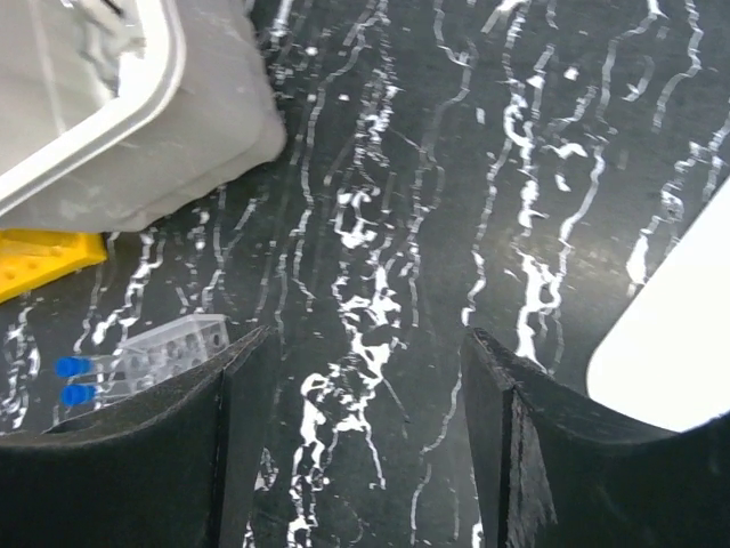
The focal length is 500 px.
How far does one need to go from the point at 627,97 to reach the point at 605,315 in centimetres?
12.9

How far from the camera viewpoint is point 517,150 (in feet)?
1.008

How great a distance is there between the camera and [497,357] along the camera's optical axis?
110mm

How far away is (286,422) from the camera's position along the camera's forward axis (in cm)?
36.2

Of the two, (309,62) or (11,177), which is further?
(309,62)

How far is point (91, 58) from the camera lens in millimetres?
455

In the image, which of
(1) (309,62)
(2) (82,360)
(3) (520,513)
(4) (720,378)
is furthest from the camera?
(1) (309,62)

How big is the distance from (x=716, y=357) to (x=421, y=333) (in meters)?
0.166

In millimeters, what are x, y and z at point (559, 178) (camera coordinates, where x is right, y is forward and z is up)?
(119, 296, 58)

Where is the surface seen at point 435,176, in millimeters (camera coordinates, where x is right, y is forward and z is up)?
(47, 329, 65)

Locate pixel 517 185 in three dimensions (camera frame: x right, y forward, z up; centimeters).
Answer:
(9.6, 30.6, 5.5)

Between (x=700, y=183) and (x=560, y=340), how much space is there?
0.118 m

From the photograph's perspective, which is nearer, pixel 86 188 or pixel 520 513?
pixel 520 513

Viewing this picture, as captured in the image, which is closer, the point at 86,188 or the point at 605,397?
the point at 605,397

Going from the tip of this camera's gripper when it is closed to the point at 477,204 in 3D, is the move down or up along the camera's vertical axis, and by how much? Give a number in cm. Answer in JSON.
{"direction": "up", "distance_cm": 6.3}

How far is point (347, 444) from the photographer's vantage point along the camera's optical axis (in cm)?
34.1

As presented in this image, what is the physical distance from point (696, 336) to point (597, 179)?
10.3cm

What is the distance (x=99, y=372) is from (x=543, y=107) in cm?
34.6

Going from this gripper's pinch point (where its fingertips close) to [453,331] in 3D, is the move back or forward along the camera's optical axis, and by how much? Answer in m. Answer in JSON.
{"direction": "forward", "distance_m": 0.167}

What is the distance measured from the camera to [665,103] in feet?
0.900

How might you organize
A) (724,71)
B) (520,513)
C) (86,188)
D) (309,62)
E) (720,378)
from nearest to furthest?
(520,513)
(720,378)
(724,71)
(86,188)
(309,62)

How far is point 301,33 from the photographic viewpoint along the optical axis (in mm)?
379

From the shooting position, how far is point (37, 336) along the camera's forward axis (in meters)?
0.477

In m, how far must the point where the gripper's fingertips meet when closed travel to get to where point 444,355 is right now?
0.179

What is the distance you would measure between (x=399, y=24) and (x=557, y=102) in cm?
12.6

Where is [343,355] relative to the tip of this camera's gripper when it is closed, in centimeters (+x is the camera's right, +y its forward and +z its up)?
(-1.5, 19.8, -3.8)

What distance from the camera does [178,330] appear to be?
364mm
